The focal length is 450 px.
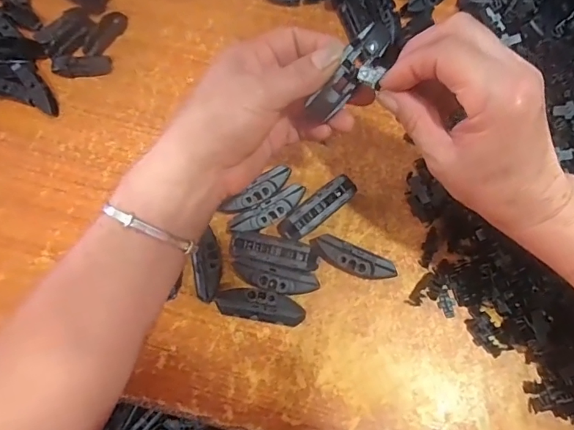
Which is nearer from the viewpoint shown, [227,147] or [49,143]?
[227,147]

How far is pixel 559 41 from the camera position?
374 mm

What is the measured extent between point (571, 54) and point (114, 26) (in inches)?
16.73

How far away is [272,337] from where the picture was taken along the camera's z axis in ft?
1.214

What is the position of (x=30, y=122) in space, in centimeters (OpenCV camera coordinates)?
(-23.7, -8.6, 44.2)

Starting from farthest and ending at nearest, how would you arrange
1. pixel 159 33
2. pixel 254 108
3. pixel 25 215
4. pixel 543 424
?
pixel 159 33 → pixel 25 215 → pixel 543 424 → pixel 254 108

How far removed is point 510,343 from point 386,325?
10.1cm

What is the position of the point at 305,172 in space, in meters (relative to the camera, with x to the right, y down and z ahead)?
(0.018, -0.039, 0.413)

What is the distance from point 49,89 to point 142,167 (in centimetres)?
24.3

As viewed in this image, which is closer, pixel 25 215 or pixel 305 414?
pixel 305 414

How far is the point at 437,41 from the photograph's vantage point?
239 millimetres

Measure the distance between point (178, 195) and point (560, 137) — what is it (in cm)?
31.1

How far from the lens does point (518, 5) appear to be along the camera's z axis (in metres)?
0.417

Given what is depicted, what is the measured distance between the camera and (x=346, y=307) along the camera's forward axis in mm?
372

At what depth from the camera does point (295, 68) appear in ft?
0.925

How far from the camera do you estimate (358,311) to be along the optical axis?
37.1 centimetres

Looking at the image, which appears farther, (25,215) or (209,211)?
(25,215)

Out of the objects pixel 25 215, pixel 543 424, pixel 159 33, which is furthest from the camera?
pixel 159 33

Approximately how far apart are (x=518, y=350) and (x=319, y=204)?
20.1cm

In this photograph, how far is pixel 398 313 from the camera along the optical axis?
36.9cm

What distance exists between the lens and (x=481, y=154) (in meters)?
0.236

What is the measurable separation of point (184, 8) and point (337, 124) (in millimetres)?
264

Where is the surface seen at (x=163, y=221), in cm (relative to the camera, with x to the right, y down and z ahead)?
(-7.3, 0.4, 27.7)
